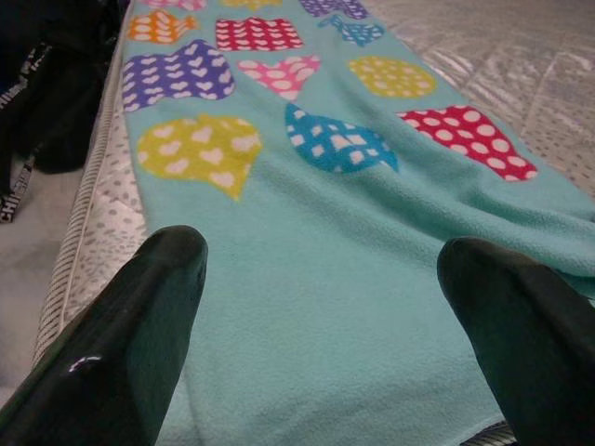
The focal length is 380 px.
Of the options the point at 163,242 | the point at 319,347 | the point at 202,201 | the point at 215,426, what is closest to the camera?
the point at 163,242

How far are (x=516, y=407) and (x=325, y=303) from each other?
17.8cm

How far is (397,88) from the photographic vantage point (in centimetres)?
51.1

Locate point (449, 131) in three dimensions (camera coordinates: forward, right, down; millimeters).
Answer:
(439, 173, -105)

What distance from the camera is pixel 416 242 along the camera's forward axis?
0.288 metres

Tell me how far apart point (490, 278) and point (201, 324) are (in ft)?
0.609

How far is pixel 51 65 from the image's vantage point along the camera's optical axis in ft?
2.951

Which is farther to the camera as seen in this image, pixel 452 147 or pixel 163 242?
pixel 452 147

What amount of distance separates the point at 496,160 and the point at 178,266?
410mm

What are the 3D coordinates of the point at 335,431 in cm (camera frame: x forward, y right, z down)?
(20.9, 1.9, 11.8)

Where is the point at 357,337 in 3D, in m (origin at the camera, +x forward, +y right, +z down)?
(0.232, 0.035, 0.072)

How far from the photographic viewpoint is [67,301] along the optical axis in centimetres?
24.9

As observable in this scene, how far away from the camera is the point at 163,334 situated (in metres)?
0.072

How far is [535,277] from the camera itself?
0.074 meters

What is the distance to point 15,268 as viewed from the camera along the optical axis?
0.740 meters

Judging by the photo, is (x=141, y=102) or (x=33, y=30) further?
(x=33, y=30)

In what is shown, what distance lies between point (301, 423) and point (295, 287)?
8.2cm

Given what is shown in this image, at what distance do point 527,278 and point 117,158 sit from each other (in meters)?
0.356

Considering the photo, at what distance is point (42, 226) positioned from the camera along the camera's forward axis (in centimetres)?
81.4

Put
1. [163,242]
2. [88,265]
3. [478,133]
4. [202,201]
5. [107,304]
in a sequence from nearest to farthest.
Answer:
[107,304], [163,242], [88,265], [202,201], [478,133]

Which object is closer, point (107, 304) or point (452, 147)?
point (107, 304)

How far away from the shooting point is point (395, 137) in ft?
1.276

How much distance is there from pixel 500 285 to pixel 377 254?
0.669 feet
